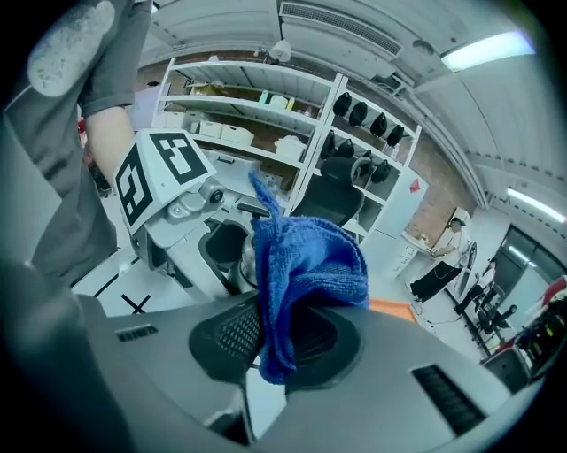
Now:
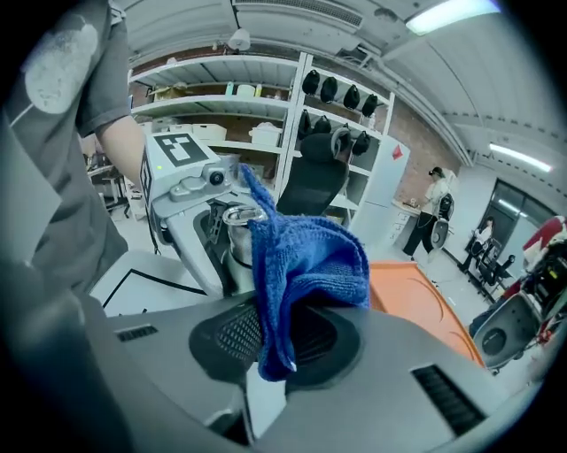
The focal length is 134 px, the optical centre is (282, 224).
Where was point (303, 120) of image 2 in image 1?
[328, 140]
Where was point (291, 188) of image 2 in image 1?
[304, 204]
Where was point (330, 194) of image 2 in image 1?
[344, 217]
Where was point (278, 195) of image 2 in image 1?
[291, 207]
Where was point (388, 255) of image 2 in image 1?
[389, 287]
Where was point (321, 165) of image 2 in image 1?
[338, 187]
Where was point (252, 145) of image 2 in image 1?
[275, 155]
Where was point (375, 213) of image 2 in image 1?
[383, 243]
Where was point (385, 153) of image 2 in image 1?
[403, 185]
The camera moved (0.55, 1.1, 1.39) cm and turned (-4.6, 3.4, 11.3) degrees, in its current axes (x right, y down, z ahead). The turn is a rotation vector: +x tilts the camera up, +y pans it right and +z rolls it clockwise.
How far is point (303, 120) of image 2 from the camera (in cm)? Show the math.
Same point in image 1: (328, 140)
Lens distortion: too large to triangulate
Estimated depth ≈ 99.0 cm
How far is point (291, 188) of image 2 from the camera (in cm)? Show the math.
Same point in image 1: (304, 204)
Lens distortion: small
With the camera's turn undone = (304, 204) rotated by (4.6, -3.4, -11.3) degrees = (291, 190)
Disparity in y = 190 - 188 = 2 px, too small to triangulate
Estimated depth ≈ 77.9 cm
